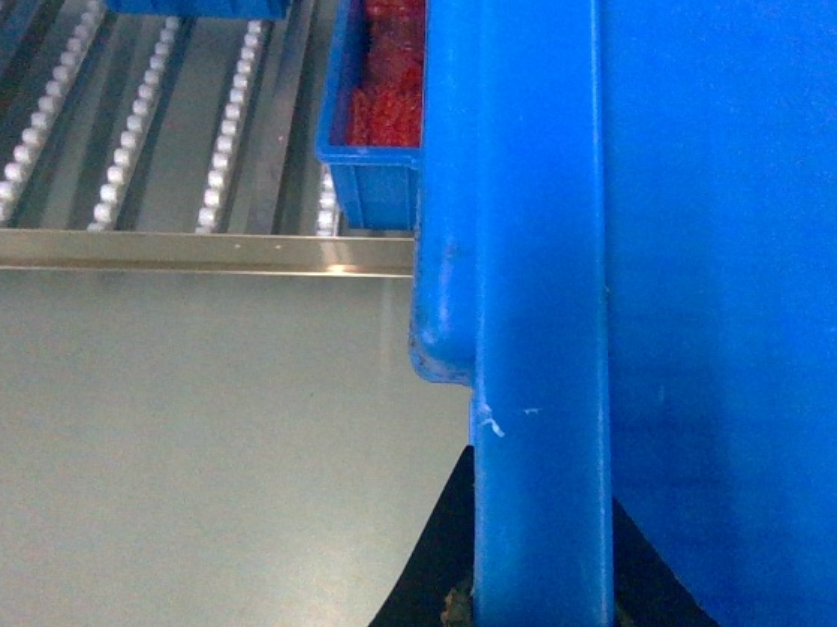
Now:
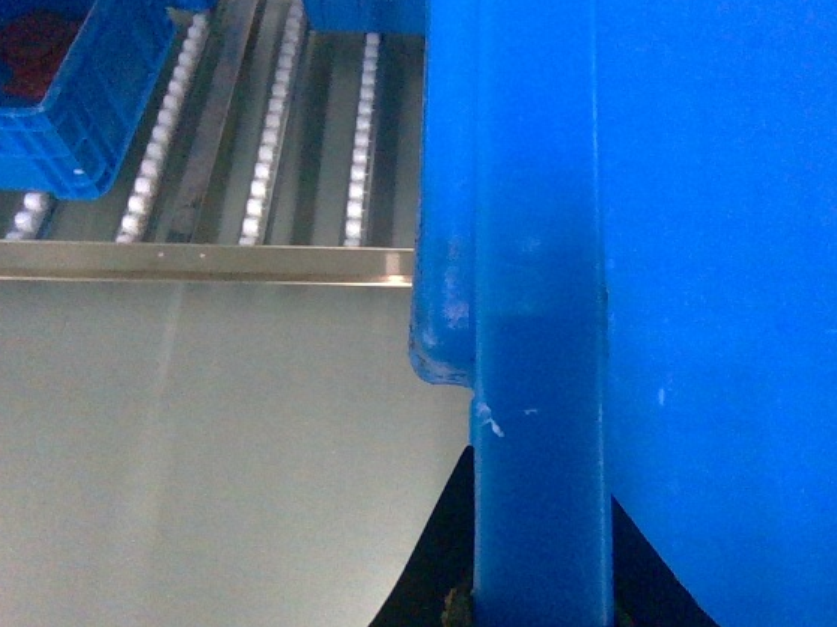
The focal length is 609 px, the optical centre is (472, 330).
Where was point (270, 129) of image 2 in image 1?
[211, 165]
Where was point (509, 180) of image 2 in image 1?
moved
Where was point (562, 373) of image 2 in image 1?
moved
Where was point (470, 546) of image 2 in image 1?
on the gripper
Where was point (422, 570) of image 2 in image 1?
on the gripper
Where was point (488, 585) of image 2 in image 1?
on the gripper
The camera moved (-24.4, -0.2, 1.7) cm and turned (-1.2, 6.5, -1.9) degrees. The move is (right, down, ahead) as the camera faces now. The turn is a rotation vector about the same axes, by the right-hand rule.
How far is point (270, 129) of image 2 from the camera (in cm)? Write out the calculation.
In image 1: (211, 165)
Lens distortion: small
Without the rotation = (211, 165) rotated by (1.2, -6.5, 1.9) degrees = (129, 131)
Shift in x = 129 - 270 = -141 px
Pixels from centre = 129 - 472 = -343 px
Depth = (focal length * move right - pixels from centre * move ahead) / shift = (609 * (-24.4) - (-343) * 1.7) / (-141) = (-14859.6 - (-583.1)) / (-141) = -14276.5 / (-141) = 101.3 cm
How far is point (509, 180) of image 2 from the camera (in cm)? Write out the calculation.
In image 1: it moved, so can't triangulate
Depth by eye: about 7.2 cm
